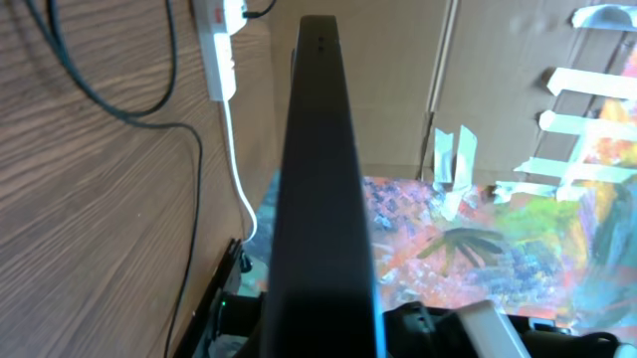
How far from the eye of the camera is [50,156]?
23.9 centimetres

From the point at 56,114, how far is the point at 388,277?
1.225m

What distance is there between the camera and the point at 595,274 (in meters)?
1.157

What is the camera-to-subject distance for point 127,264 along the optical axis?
0.335 meters

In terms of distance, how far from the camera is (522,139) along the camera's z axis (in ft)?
3.007

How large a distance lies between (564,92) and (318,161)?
102.4cm

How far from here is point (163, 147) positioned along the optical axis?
38.5cm

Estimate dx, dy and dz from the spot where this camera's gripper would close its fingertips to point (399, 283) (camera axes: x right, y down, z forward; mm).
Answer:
(323, 383, 1197)

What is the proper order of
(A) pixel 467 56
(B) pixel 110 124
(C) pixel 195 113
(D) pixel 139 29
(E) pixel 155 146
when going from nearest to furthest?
(B) pixel 110 124
(D) pixel 139 29
(E) pixel 155 146
(C) pixel 195 113
(A) pixel 467 56

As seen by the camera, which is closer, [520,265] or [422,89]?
[422,89]

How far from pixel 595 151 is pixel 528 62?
35.7cm

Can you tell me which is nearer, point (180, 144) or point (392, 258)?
point (180, 144)

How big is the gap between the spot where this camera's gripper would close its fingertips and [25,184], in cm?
24.1

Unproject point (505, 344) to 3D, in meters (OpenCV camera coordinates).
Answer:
(0.095, 0.084, 0.163)

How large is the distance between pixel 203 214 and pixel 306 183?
0.478m

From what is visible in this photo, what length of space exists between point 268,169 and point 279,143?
14.1 cm

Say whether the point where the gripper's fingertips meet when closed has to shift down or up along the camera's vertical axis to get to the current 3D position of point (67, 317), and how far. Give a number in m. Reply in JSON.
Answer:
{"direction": "down", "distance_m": 0.081}

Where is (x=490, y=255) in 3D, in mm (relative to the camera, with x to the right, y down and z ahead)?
(618, 272, 1163)

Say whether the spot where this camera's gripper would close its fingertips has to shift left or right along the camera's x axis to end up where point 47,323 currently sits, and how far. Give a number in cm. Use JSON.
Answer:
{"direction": "left", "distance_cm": 20.9}

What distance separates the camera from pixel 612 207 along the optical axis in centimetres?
100.6

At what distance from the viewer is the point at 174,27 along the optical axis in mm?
385

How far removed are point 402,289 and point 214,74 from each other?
113.9 centimetres

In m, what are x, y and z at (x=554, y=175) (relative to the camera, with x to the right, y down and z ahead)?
(0.711, -0.013, 0.967)

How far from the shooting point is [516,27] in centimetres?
77.2

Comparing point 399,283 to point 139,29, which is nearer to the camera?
point 139,29

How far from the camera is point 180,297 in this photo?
1.493 ft

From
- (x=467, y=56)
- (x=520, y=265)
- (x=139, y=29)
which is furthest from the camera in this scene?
(x=520, y=265)
